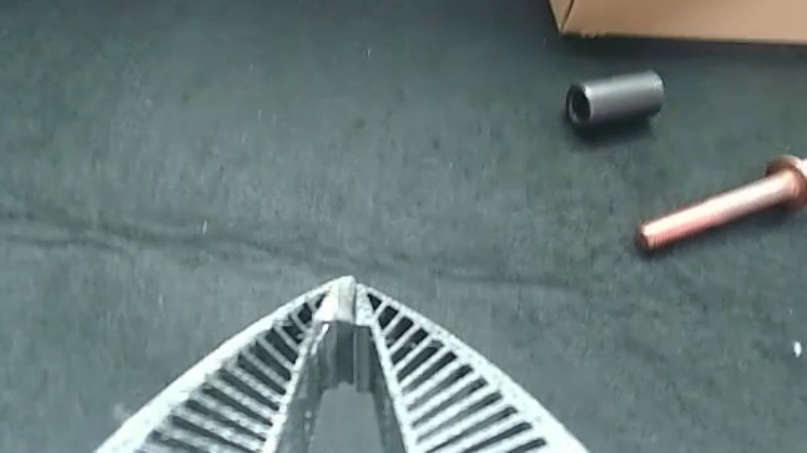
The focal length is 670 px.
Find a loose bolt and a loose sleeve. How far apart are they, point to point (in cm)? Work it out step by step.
Loose bolt: at (730, 204), depth: about 23.4 cm
Loose sleeve: at (617, 99), depth: about 24.7 cm
Offset in the image plane: about 5.2 cm
Depth offset = 24.7 - 23.4 = 1.3 cm
Total distance = sqrt(offset in the image plane^2 + depth offset^2) = sqrt(5.2^2 + 1.3^2) = 5.4 cm
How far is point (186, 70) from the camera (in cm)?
23.7
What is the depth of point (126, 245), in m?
0.196
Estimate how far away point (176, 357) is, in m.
0.181
